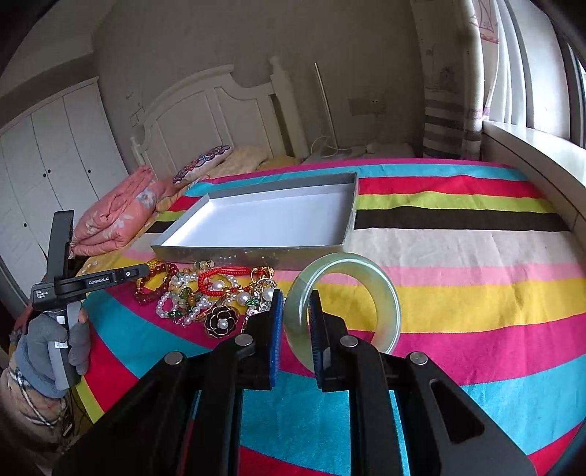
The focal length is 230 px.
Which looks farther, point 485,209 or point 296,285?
point 485,209

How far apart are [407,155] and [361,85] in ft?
1.360

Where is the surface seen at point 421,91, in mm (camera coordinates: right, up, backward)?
(593, 702, -752)

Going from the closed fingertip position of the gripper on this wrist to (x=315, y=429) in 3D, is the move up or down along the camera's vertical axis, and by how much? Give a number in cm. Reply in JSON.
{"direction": "down", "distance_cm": 8.0}

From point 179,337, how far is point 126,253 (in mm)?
342

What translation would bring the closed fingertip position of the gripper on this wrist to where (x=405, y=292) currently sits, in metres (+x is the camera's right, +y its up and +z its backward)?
(0.092, -0.005, -0.041)

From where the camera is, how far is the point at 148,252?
367 millimetres

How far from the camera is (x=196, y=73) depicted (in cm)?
98.1

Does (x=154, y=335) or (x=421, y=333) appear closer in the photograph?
(x=421, y=333)

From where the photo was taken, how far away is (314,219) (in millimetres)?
294

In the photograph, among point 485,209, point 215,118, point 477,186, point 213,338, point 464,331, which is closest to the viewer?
point 464,331

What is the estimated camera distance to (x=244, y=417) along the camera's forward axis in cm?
11.9

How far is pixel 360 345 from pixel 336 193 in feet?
0.945

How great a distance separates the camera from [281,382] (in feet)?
0.452

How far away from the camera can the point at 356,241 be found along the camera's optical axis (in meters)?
0.240

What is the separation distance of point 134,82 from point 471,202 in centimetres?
220.2

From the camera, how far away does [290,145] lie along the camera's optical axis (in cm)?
113.9

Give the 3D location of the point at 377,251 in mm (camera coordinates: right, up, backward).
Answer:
(84, -9, -219)

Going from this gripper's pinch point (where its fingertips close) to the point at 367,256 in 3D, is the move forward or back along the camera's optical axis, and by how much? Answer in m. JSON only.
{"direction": "forward", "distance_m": 0.088}

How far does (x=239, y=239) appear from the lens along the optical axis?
0.994 feet

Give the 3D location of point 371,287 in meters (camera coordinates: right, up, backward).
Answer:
(0.053, -0.032, -0.146)

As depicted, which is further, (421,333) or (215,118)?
(215,118)

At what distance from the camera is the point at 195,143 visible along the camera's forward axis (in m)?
1.326

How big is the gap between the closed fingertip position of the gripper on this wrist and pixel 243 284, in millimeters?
115

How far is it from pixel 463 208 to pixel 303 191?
243 millimetres

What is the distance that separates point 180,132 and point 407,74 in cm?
144.4

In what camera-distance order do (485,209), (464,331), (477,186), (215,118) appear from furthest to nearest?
(215,118)
(477,186)
(485,209)
(464,331)
